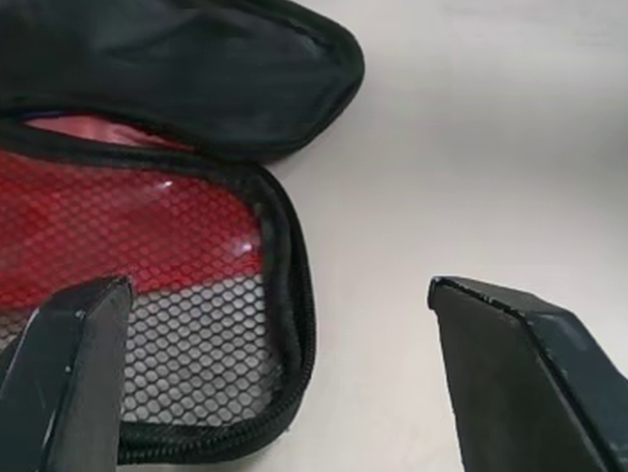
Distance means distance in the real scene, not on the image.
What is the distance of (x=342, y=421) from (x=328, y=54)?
166 mm

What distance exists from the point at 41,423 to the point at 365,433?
0.434 ft

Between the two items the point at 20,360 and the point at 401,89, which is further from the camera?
the point at 401,89

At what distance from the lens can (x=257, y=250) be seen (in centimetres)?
22.2

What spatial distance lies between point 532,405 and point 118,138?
0.194 meters

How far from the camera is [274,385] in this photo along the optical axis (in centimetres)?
18.8

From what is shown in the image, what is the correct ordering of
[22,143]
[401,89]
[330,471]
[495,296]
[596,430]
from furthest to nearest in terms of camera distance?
[401,89]
[22,143]
[330,471]
[495,296]
[596,430]

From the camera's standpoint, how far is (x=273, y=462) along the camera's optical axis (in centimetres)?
17.7

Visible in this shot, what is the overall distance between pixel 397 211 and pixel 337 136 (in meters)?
0.043

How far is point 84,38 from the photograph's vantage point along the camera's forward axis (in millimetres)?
297

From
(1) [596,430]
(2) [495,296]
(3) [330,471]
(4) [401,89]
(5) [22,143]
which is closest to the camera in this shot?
(1) [596,430]

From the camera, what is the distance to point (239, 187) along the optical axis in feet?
0.779

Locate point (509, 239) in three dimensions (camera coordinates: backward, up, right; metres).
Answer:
(-0.238, -0.001, 0.063)

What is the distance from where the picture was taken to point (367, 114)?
27.6 cm

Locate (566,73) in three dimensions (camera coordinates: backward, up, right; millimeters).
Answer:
(-307, 68, 104)

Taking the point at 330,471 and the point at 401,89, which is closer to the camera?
the point at 330,471

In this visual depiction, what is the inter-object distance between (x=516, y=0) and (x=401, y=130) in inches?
4.72

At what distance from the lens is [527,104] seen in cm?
28.9

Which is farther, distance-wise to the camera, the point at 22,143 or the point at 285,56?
the point at 285,56

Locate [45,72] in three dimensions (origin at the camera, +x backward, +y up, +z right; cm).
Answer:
(-27.5, 6.7, -10.9)

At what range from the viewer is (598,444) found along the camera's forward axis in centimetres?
6.7

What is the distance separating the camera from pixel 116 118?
0.243m

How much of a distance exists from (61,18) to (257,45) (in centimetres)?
9.1
